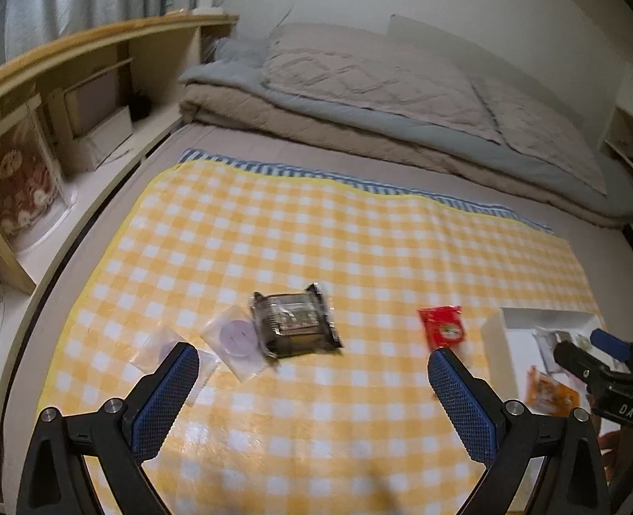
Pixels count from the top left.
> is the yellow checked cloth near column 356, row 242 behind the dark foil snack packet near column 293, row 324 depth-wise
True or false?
True.
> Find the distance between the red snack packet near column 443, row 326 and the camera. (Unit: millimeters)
328 mm.
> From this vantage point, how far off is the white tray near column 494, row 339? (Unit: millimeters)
305 mm.
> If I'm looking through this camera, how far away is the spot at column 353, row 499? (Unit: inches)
7.6 in.
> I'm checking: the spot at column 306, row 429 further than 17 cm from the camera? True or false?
True.
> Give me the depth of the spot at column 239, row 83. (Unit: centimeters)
58.1 cm.
